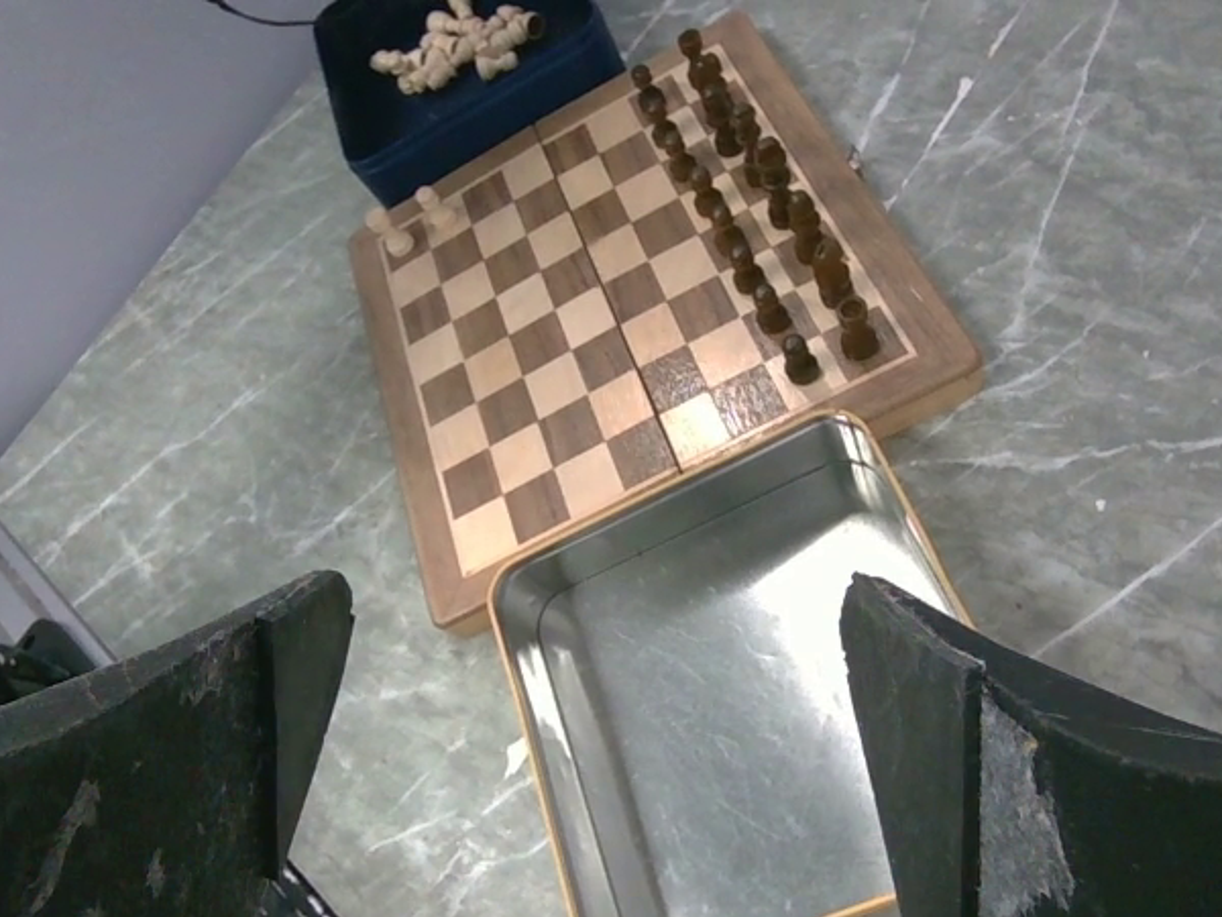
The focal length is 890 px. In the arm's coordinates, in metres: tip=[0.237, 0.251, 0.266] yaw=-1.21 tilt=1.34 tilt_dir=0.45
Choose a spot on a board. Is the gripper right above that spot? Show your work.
Board: pixel (577, 361)
Spot straight below the gripper: (827, 784)
Offset right in the picture ≈ -0.107 m
Offset up in the picture ≈ 0.213 m
Picture right, in the arm's axes = (cos(yaw), sin(yaw)) = (cos(-1.21), sin(-1.21)) = (0.353, -0.936)
Picture up, in the arm's axes = (-sin(yaw), cos(yaw)) = (0.936, 0.353)
Move = offset right × picture right + offset up × picture up = -0.107 × (0.353, -0.936) + 0.213 × (0.936, 0.353) = (0.162, 0.175) m
New position = tip + move = (0.237, 0.251) + (0.162, 0.175) = (0.399, 0.426) m
Length of the move = √(0.162² + 0.175²) = 0.238 m
Lined up (within 0.02 m)? 0.238 ≥ 0.02, so no
